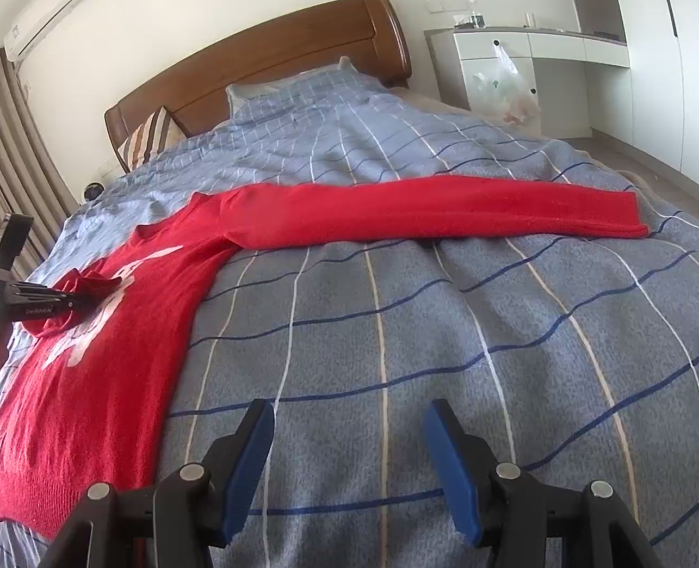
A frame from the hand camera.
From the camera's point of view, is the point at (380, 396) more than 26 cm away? No.
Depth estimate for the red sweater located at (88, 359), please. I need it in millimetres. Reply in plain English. The range from the camera to the red sweater located at (88, 359) is 209 mm.
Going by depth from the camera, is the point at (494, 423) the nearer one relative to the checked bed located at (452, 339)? Yes.
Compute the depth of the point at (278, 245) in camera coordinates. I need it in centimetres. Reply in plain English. The point at (278, 245) has a depth from the camera of 27.2 cm.
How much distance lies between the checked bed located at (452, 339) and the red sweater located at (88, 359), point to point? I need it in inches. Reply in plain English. Measured point to point, the checked bed located at (452, 339) and the red sweater located at (88, 359) are 10.7 in apart.
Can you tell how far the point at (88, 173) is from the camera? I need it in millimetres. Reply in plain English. The point at (88, 173) appears at a camera distance of 1803 mm.
